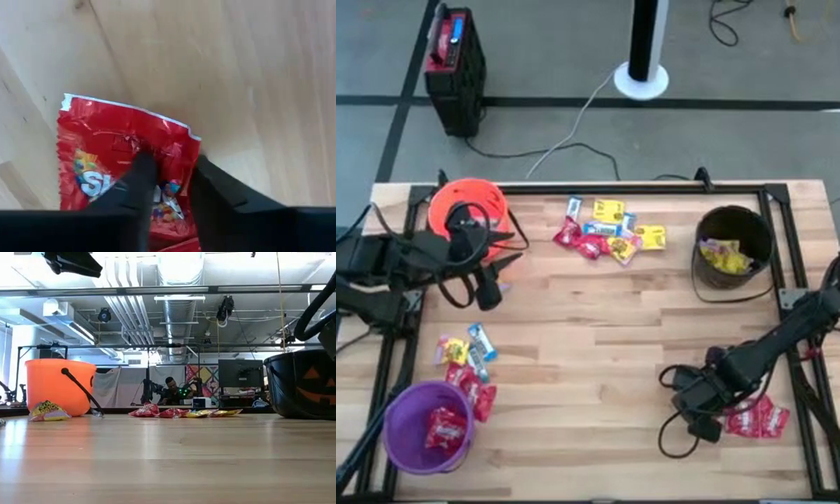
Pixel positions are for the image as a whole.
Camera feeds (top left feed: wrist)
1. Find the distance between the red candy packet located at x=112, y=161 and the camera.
Estimated at 9.0 centimetres.
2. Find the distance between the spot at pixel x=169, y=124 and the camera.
Estimated at 8.5 centimetres.
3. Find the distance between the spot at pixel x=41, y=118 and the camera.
Estimated at 9.8 centimetres.
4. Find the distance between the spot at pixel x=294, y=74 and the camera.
Estimated at 8.8 centimetres.
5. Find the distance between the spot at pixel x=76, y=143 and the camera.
Estimated at 8.9 centimetres.
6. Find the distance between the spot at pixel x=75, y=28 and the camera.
Estimated at 8.3 centimetres.
